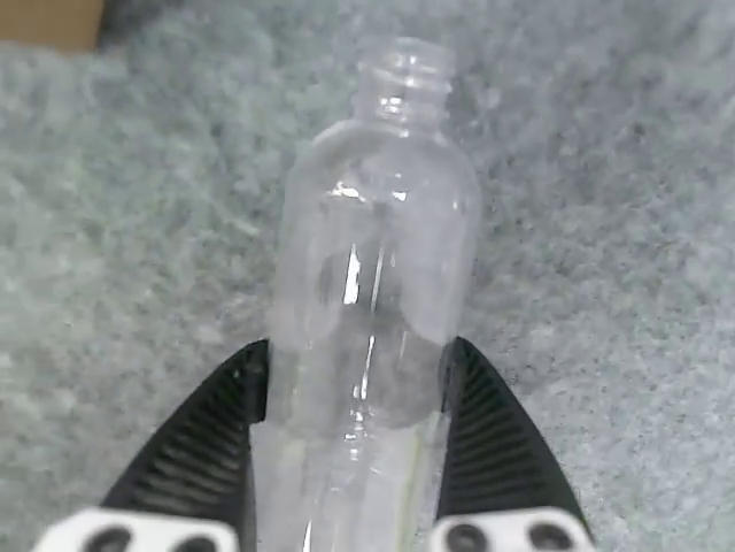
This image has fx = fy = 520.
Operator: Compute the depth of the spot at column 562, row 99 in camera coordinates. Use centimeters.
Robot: 12.7 centimeters
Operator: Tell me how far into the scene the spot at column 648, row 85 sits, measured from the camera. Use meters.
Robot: 0.128 meters
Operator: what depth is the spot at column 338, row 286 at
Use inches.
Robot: 4.9 inches
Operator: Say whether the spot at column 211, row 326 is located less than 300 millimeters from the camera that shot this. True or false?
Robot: true
